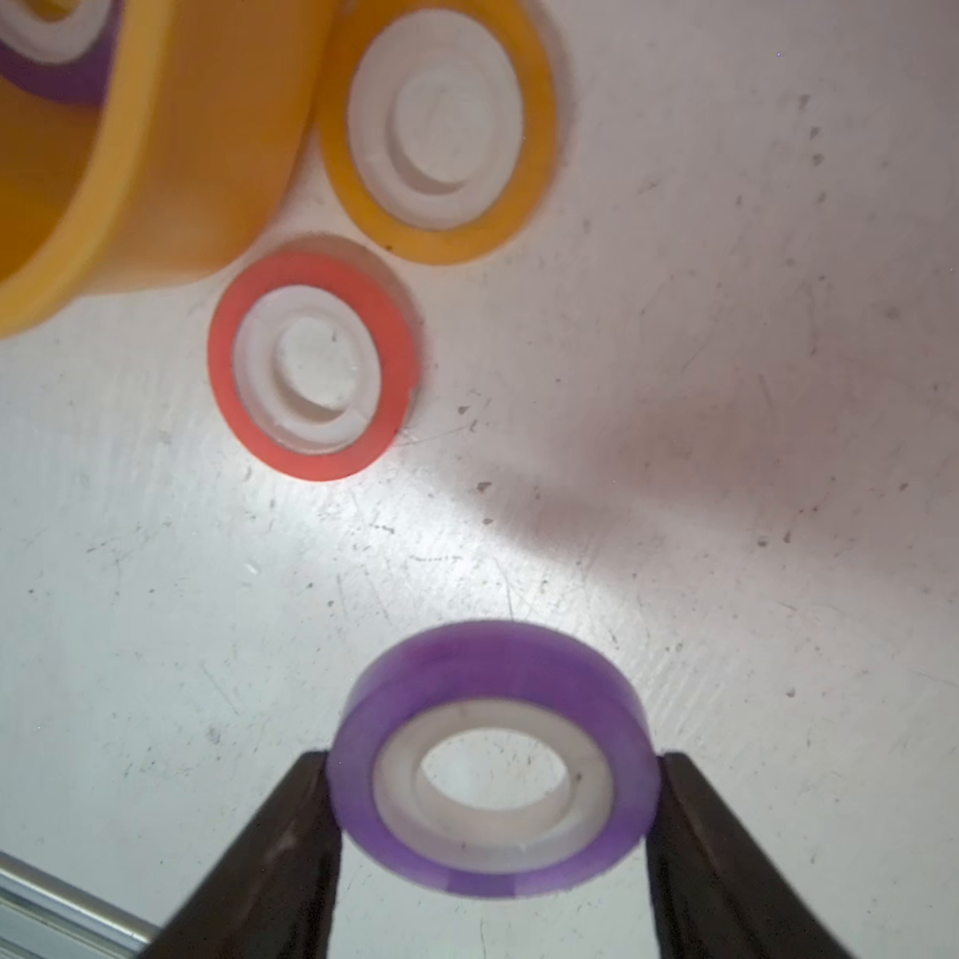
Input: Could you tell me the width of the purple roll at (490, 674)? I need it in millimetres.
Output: about 51 millimetres
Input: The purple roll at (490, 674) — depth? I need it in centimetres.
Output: about 8.2 centimetres
